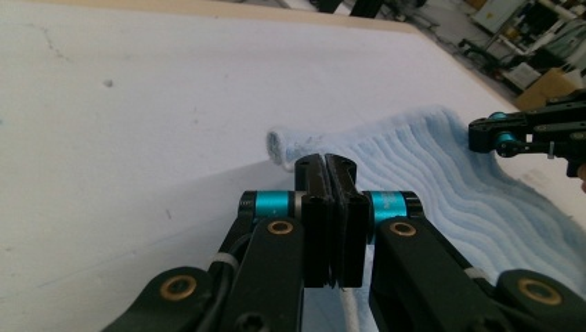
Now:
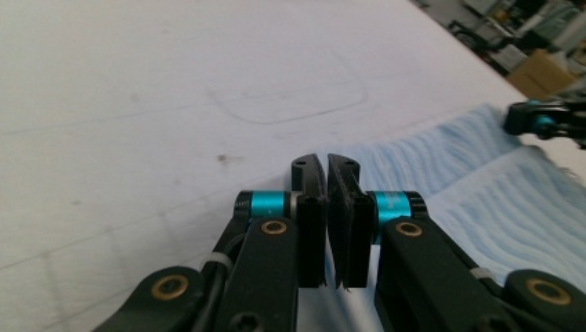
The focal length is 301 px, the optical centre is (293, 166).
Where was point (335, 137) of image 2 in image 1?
hidden
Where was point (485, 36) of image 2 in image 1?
[496, 54]
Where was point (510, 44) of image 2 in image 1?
[523, 63]
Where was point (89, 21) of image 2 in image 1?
[119, 119]
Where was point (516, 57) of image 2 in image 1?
[529, 75]
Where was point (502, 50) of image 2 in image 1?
[514, 68]
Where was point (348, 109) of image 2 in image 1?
hidden
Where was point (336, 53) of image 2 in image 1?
[365, 119]
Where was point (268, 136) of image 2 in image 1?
hidden
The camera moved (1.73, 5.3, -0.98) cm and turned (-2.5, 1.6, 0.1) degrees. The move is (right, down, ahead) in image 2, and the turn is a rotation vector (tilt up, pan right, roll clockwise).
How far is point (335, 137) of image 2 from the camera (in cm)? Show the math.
In image 1: hidden, so can't triangulate
Depth by eye ≈ 20.7 cm
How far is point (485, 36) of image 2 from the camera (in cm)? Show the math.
In image 1: (496, 54)
Lens distortion: small
Corrected for the turn = (496, 54) rotated by (2.5, -1.6, -0.1) degrees = (487, 41)
Shift in y = 41 − 36 = 5 px, too small to triangulate
Depth by eye ≈ 316.4 cm
